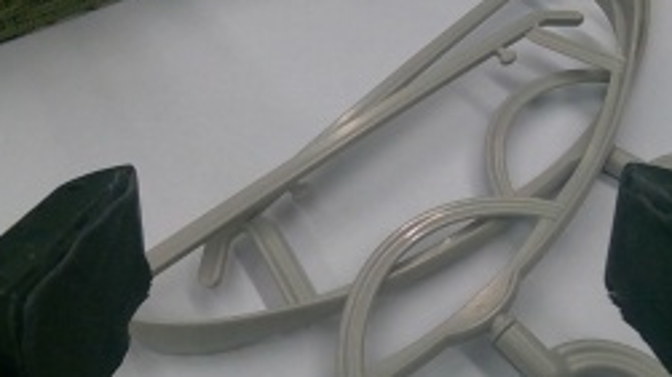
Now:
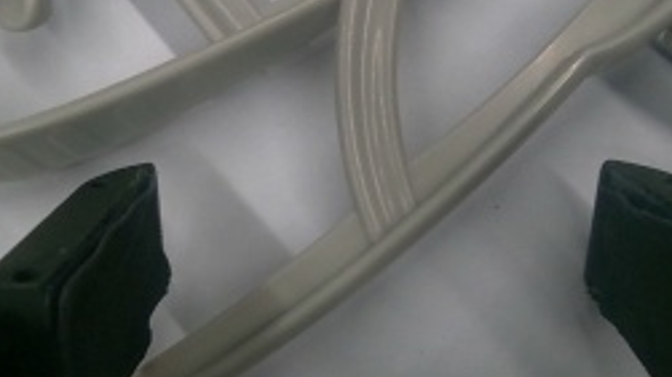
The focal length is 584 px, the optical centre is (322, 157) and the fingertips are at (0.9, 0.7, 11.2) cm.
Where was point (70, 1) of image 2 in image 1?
[227, 281]
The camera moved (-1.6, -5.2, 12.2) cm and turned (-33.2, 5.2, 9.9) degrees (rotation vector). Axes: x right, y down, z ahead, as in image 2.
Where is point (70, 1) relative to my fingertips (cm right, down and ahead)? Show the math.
In image 1: (227, 281)
Lens distortion: small
With the camera's turn undone = (227, 281) rotated by (33.2, -5.2, -9.9) degrees = (159, -48)
Disparity in x = 159 − 70 = 89 px
Pixels from centre = 159 − 322 = -163 px
Depth = (focal length × move right − pixels from centre × move ahead) / disparity = (584 × (-1.6) − (-163) × 12.2) / 89 = (-934.4 − (-1988.6)) / 89 = 1054.2 / 89 = 11.8 cm
Right of the camera = (x − centre x) × depth / focal length = (70 − 322) × 11.8 / 584 = -5.1 cm
Down from the camera = (y − centre y) × depth / focal length = (1 − 157) × 11.8 / 584 = -3.2 cm
From the fingertips = (right, down, depth) − fingertips = (-5.1, -3.2, 11.8) − (0.9, 0.7, 11.2) = (-6.0, -3.9, 0.6) cm
Would the fingertips close on that exact spot? no
